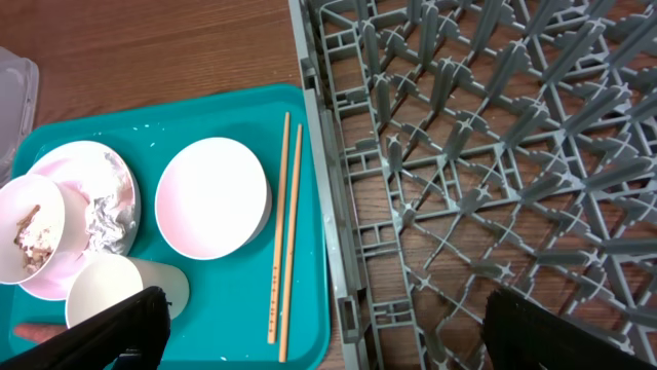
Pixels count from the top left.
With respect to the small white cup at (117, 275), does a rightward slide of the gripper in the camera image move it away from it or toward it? away from it
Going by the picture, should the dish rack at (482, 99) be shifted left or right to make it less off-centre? left
